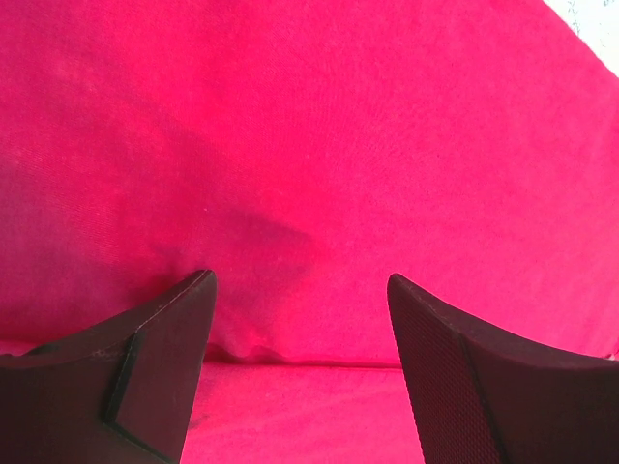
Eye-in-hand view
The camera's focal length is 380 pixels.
**Tell me if the point at column 246, row 122 is beyond 30 centimeters from the camera.**
No

**Tell me if the point at column 343, row 223 is beyond 9.9 centimeters from the camera.**
Yes

**Tell me if the point at column 74, row 213 is beyond 20 centimeters from the camera.**
No

**Tell me if the point at column 451, row 429 is beyond 4 centimeters from the camera.**
Yes

**Tell me if the point at column 236, row 237 is beyond 30 centimeters from the camera.**
No

**Tell me if the point at column 464, row 142 is beyond 9 centimeters from the camera.**
Yes

